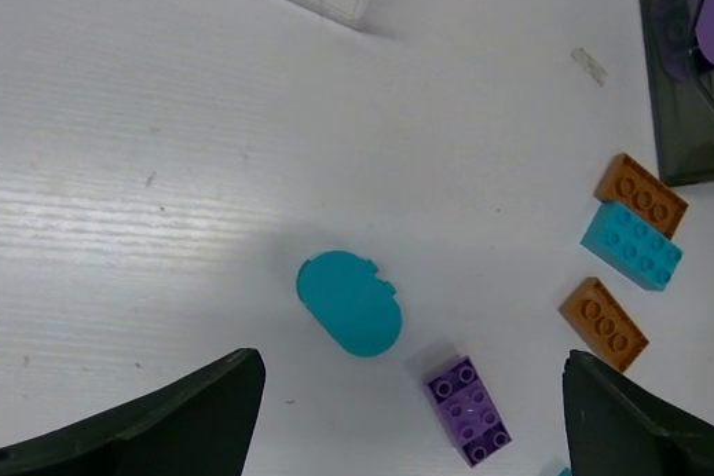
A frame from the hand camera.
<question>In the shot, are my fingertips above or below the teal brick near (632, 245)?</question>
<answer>below</answer>
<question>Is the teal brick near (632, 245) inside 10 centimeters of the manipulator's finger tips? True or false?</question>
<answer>false</answer>
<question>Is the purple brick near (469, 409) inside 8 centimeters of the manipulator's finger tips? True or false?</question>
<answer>false</answer>
